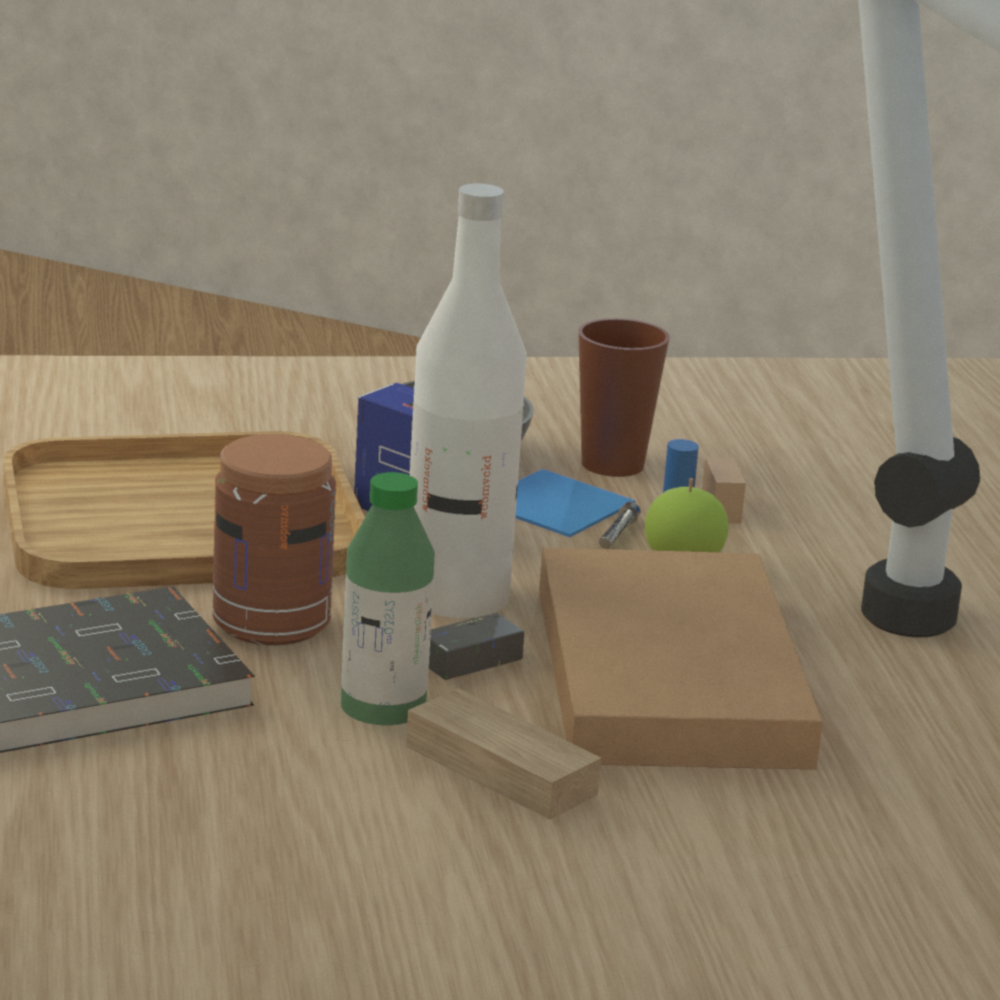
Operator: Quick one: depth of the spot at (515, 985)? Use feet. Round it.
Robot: About 5 feet
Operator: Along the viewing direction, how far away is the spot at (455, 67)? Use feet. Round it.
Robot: About 16 feet
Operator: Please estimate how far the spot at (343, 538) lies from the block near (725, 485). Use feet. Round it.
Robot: About 1 foot
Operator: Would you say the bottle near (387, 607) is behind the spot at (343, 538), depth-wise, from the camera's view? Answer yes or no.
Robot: No
